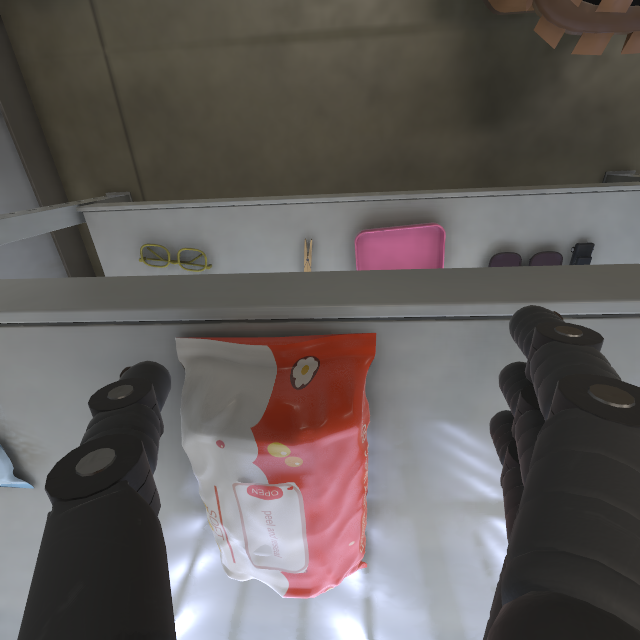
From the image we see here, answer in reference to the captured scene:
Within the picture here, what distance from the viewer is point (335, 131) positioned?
70.0 cm

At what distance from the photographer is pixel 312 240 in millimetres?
621

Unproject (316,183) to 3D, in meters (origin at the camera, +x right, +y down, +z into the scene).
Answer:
(-0.008, -0.311, 0.748)

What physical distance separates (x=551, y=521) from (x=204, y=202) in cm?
65.4

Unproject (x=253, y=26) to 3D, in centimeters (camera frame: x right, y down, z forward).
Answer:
(-12.7, -56.1, 62.8)

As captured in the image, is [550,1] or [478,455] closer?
[478,455]

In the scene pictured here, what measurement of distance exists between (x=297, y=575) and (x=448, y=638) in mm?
229

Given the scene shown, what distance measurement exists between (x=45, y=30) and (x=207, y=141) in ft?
1.16

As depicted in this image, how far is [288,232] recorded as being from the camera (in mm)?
617

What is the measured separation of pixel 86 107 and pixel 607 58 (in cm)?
104.8

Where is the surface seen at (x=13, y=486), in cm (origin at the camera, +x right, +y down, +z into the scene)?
(-22.4, 12.2, 24.1)

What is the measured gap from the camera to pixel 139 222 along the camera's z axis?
62.3 cm

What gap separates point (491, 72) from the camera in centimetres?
64.1

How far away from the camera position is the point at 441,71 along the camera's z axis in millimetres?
644

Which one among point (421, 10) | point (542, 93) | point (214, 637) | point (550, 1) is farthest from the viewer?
point (542, 93)

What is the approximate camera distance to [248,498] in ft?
0.56

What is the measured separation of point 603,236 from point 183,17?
2.893 feet

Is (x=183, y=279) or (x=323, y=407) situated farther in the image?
(x=183, y=279)

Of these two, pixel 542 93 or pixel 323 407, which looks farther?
pixel 542 93

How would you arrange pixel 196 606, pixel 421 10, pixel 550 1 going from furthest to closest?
pixel 421 10
pixel 550 1
pixel 196 606

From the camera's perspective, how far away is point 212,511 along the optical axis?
19.2 cm

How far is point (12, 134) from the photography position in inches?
26.07

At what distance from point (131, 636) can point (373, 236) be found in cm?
60.8
